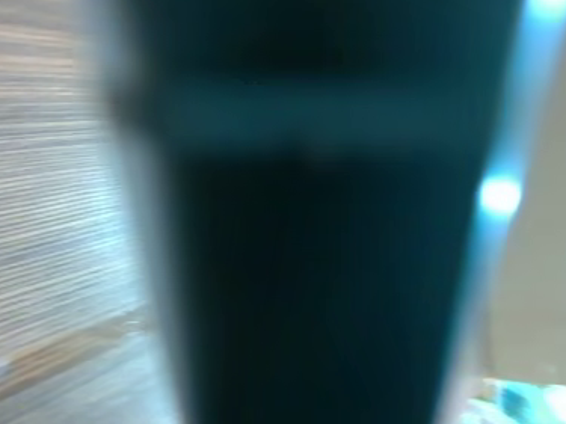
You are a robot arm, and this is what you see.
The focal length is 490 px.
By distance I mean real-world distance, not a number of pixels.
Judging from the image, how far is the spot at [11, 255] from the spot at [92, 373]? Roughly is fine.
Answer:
0.07 m
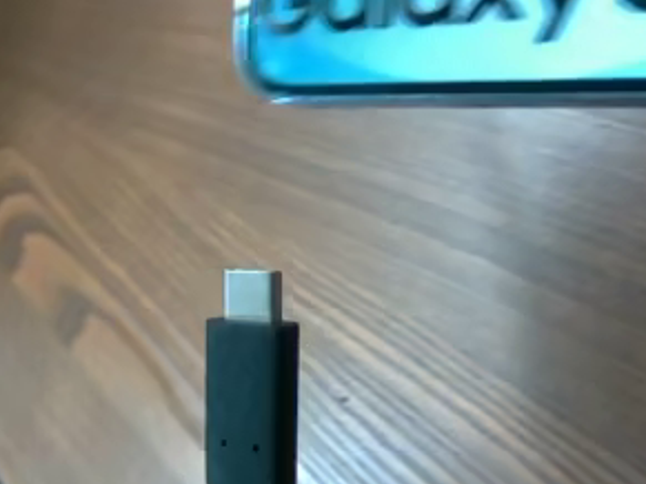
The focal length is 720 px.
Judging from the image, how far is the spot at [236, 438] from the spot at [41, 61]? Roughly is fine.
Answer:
0.59 m
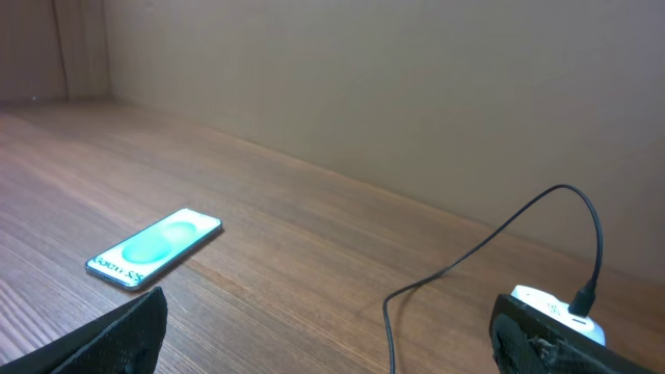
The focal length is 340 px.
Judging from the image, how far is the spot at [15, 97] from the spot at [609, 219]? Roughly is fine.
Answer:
1.20 m
